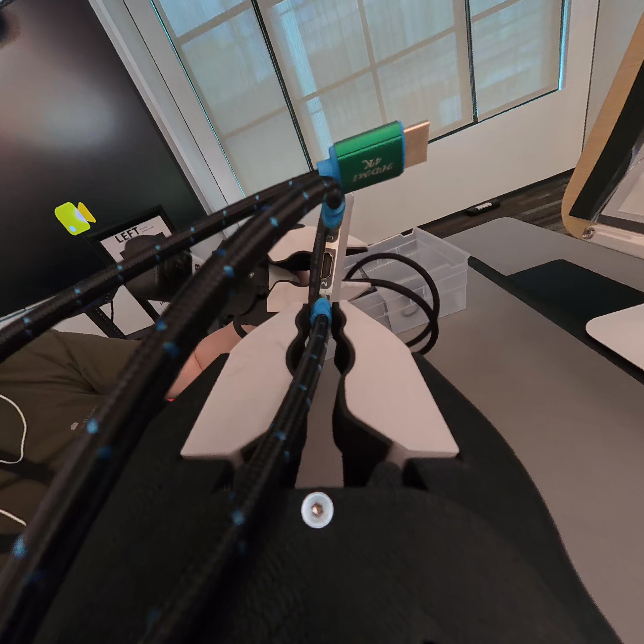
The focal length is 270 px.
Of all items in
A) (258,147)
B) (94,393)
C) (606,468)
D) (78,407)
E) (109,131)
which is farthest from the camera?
(258,147)

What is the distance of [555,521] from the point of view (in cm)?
22.0

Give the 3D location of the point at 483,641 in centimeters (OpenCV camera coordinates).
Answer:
(2.2, 4.3, 3.7)

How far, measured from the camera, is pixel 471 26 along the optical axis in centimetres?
217.4

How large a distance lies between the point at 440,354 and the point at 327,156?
271.8 centimetres

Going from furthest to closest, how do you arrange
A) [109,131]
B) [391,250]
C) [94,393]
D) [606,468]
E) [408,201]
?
1. [408,201]
2. [109,131]
3. [391,250]
4. [94,393]
5. [606,468]

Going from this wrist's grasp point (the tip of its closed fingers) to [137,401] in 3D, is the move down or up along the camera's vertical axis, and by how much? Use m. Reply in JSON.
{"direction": "down", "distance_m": 0.021}

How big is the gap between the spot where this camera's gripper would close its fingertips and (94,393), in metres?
0.431

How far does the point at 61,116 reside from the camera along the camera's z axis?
1133 millimetres

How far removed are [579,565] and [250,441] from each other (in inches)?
11.27

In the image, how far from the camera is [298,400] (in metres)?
0.077

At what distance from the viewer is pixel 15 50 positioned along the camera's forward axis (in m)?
1.029

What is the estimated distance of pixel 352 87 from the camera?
2335mm

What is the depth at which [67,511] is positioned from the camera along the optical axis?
41 mm

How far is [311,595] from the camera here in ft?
0.133

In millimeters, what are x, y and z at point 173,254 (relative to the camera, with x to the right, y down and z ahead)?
(-51, -23, 93)

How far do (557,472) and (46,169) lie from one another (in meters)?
1.949

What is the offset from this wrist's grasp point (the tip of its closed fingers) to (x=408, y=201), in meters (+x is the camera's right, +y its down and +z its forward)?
(0.883, -1.219, 2.602)

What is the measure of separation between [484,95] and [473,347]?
10.198 ft

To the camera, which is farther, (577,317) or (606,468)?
(577,317)

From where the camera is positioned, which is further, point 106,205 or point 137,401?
point 106,205

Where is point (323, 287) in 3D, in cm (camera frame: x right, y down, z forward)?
(0.1, -1.9, 14.6)

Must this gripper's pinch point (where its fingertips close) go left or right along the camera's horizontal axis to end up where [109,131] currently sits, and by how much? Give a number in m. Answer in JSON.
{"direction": "left", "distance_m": 0.916}

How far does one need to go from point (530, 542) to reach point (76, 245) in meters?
1.932

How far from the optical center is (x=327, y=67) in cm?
226.5

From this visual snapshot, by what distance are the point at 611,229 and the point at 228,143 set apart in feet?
9.668
